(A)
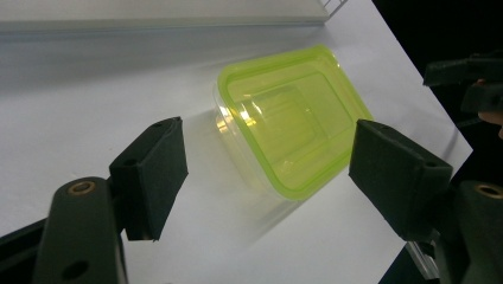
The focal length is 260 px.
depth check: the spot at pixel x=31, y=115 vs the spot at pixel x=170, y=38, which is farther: The spot at pixel x=170, y=38 sits farther back.
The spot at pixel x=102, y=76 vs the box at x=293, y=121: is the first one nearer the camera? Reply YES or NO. YES.
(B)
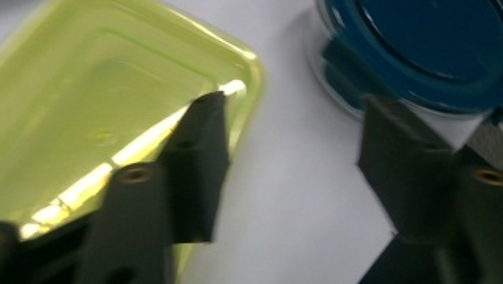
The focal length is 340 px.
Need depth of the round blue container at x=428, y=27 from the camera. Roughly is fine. 201 mm.
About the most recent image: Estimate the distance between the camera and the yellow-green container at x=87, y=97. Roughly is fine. That's 195 mm.
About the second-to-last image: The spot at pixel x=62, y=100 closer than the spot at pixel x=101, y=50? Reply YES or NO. YES.
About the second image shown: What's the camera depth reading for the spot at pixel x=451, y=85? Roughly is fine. About 193 mm.
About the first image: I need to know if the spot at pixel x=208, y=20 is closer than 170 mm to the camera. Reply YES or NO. NO.
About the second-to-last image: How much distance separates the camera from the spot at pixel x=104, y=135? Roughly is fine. 176 mm.
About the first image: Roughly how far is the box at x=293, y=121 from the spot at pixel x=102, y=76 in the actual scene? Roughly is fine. Just about 175 mm.
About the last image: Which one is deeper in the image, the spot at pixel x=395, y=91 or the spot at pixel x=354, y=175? It would be the spot at pixel x=354, y=175.
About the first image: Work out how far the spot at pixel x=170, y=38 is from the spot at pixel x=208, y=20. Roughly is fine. I'd say 44 mm.
